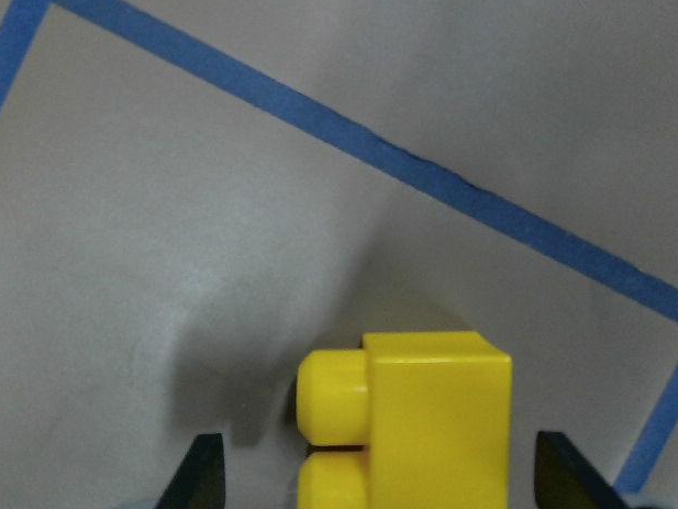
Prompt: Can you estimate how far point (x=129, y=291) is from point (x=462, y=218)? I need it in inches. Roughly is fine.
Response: 4 in

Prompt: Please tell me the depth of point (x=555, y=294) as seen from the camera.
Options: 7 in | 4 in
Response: 7 in

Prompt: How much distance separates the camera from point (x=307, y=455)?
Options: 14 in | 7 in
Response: 7 in

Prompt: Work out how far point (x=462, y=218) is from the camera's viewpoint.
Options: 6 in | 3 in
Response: 6 in

